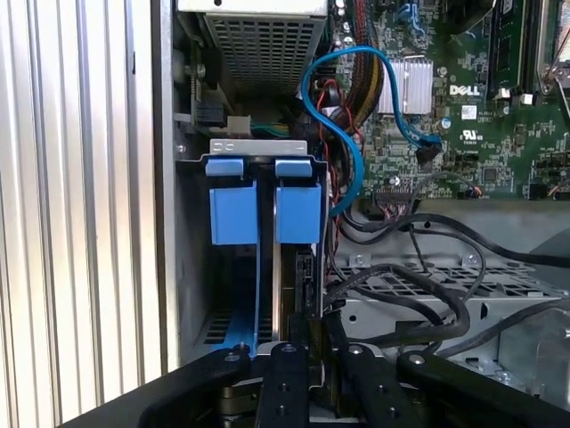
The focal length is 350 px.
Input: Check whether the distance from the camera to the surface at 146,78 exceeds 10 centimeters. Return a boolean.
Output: true
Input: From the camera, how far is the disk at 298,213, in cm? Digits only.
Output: 16.4
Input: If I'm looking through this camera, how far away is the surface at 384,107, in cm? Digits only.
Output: 29.1
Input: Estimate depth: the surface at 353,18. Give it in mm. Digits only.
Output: 222
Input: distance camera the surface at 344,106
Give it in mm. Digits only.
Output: 238
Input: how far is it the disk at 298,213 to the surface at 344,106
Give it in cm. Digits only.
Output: 11.0
